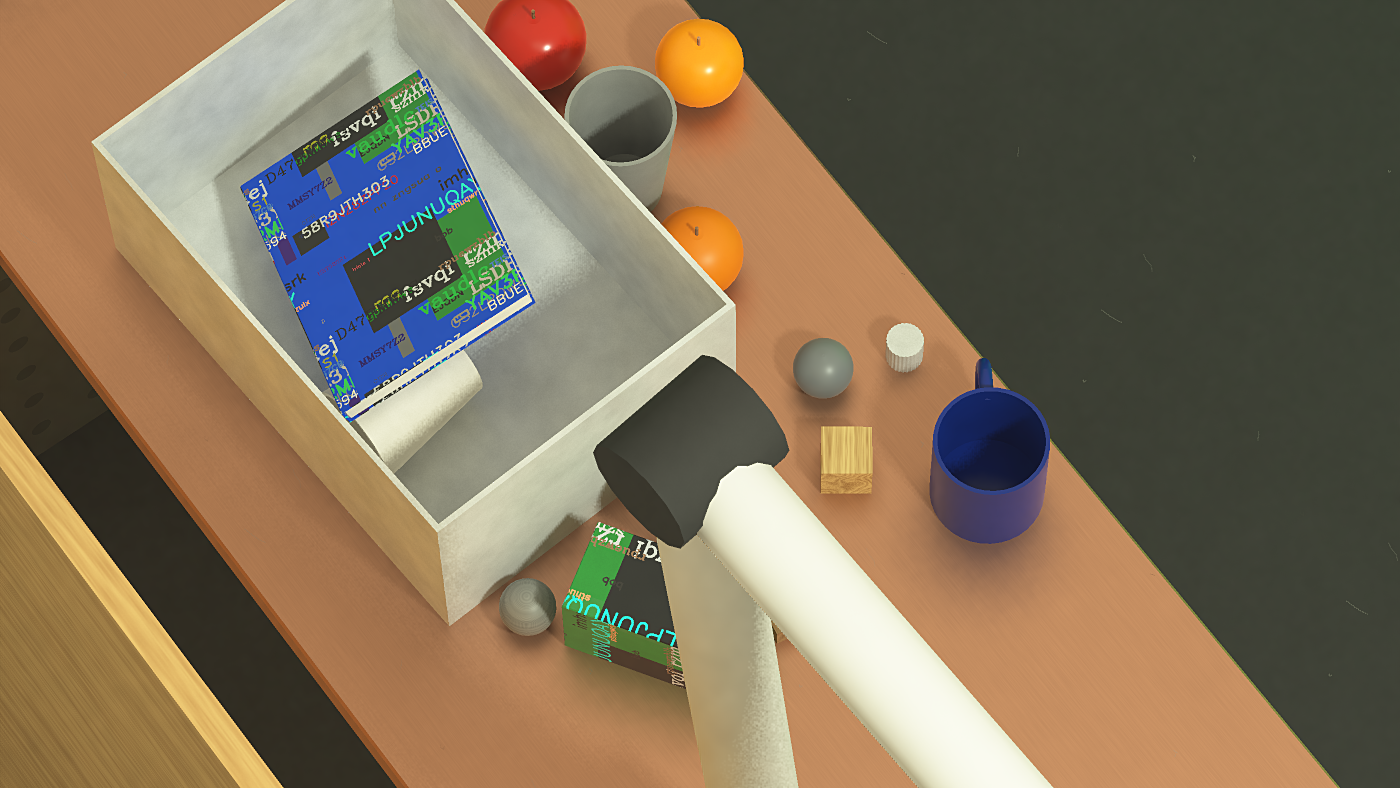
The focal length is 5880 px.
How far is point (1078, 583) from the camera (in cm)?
408.8
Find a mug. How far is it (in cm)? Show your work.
Pixel: (989, 462)
Edges: (979, 542), (997, 388)
Apparent size = √((997 - 979)² + (542 - 388)²) = 155 px
True size ≈ 11.0 cm
Depth = focal length × true size / apparent size = 5880 × 11.0 / 155 = 417.3 cm
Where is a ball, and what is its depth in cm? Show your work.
Pixel: (527, 606)
Edges: (527, 578), (527, 635)
Apparent size = 635 - 578 = 57 px
True size ≈ 3.9 cm
Depth = focal length × true size / apparent size = 5880 × 3.9 / 57 = 402.3 cm
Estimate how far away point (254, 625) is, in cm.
505.5
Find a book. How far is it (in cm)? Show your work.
Pixel: (386, 246)
Edges: (287, 292), (484, 197)
Apparent size = √((484 - 287)² + (292 - 197)²) = 219 px
True size ≈ 15.7 cm
Depth = focal length × true size / apparent size = 5880 × 15.7 / 219 = 421.5 cm
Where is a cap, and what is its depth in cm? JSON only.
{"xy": [904, 347], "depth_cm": 413.3}
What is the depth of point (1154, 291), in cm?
517.6
